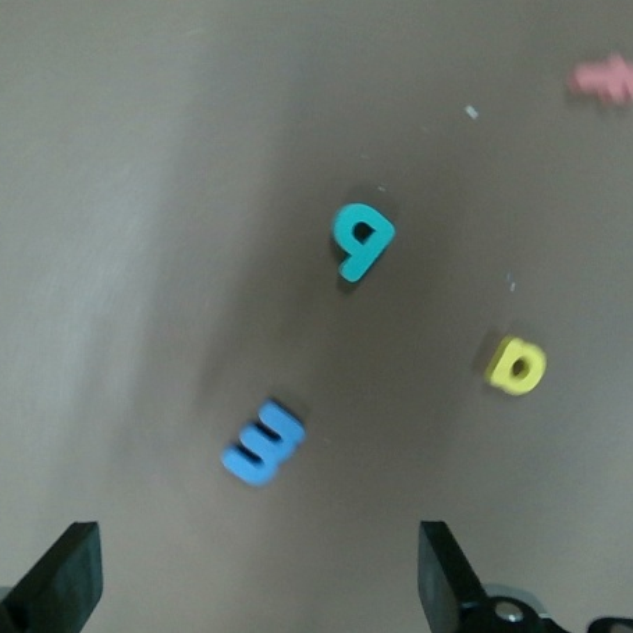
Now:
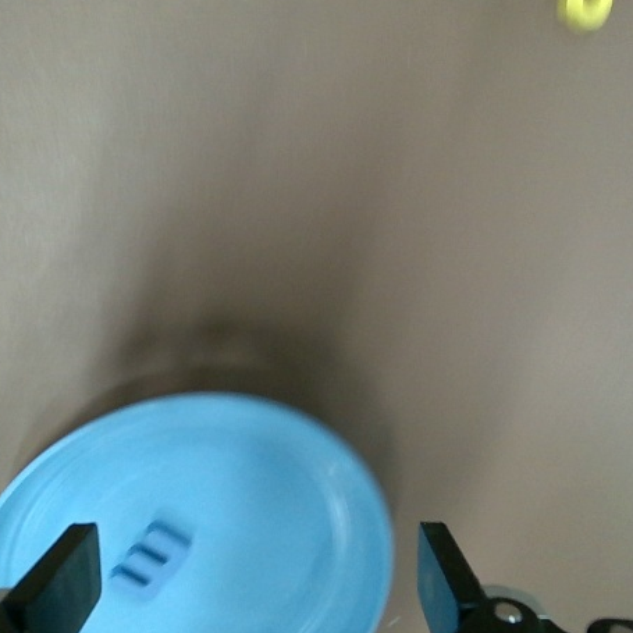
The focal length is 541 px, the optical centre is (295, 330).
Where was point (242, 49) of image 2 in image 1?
[161, 453]
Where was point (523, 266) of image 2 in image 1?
hidden
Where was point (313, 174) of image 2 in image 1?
[234, 550]
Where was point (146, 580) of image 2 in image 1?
out of view
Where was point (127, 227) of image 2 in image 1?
hidden
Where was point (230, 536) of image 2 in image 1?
out of view
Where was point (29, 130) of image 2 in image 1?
out of view
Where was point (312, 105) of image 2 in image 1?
[230, 492]
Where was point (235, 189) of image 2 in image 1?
[158, 570]
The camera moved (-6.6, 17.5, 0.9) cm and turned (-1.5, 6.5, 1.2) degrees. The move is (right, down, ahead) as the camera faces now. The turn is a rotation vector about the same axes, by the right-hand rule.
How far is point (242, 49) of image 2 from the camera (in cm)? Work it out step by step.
In image 1: (161, 453)
Lens distortion: small
Corrected for the turn = (161, 453) rotated by (1.5, -6.5, -1.2) degrees = (97, 446)
Parallax in y = 446 − 49 = 397 px
Pixels from centre = 446 − 330 = 116 px
Depth = (focal length × move down − pixels from centre × move ahead) ÷ parallax = (541 × 17.5 − 116 × 0.9) ÷ 397 = (9467.5 − 104.4) ÷ 397 = 9363.1 ÷ 397 = 23.6 cm
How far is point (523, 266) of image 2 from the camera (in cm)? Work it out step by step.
In image 1: hidden, so can't triangulate
Depth ≈ 29.0 cm
